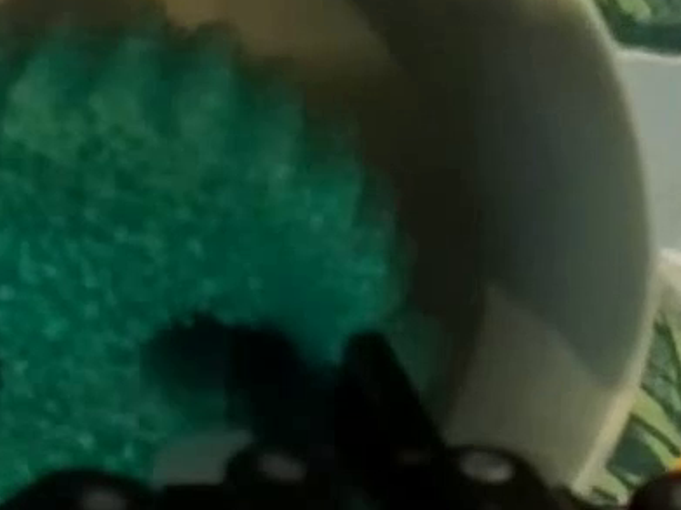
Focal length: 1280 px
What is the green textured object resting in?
A pale, round bowl-like container
Tell me: point [60, 143] or point [453, 7], which is nearer the camera?
Point [60, 143]
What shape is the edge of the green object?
Curved and scalloped
Depth reading at point [483, 451] (cm)?
13.5 cm
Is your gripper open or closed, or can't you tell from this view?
Can't tell; it's dark and blurry
